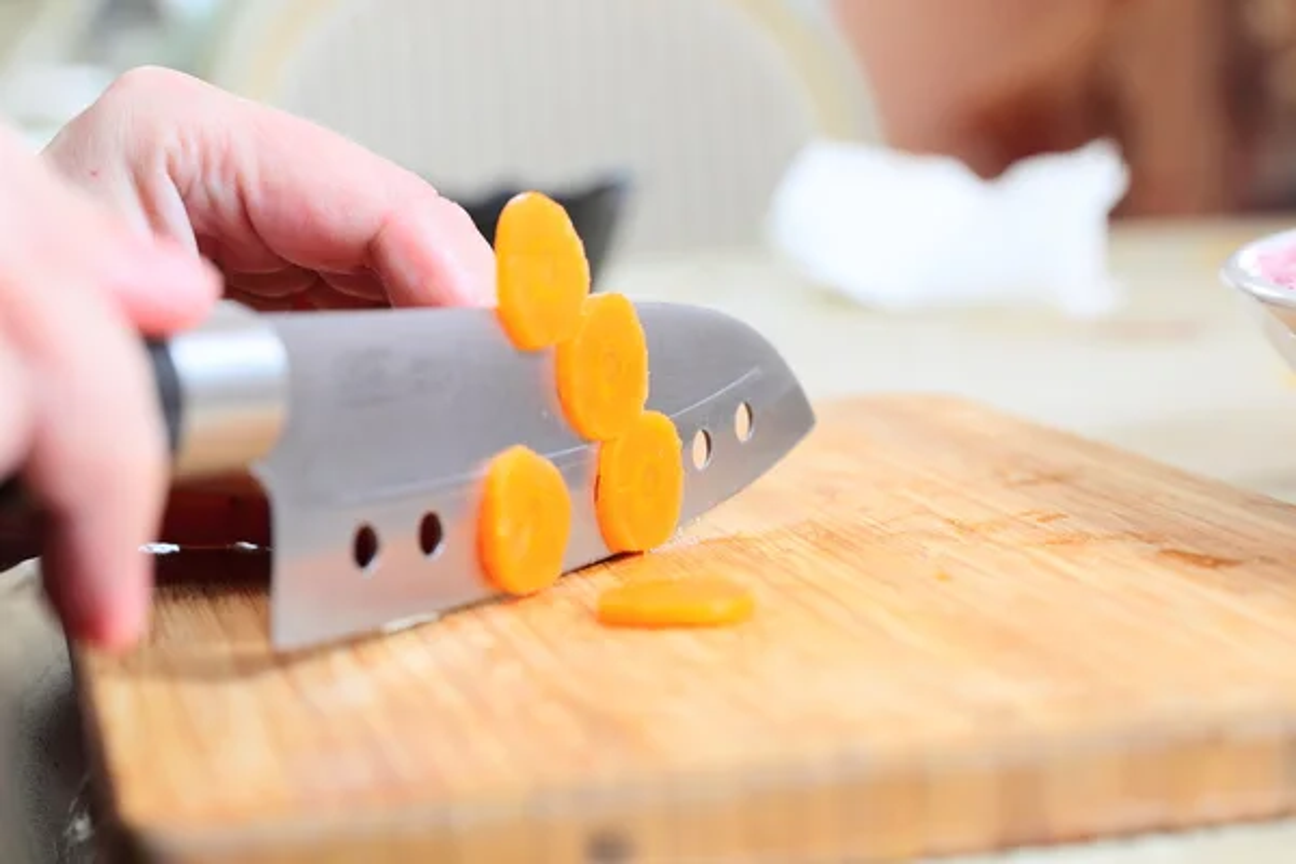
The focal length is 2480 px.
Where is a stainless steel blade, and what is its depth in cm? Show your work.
Pixel: (443, 433)
Endpoints: (271, 506), (785, 363)
Size in pixels = sqrt((785 - 271)^2 + (506 - 363)^2) = 534 px
Actual size ≈ 9.0 cm
Distance from the camera = focal length * actual size / size in pixels = 2480 * 9.0 / 534 = 41.8 cm
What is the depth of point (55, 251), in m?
0.366
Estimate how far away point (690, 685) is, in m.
0.383
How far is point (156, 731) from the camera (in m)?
0.368
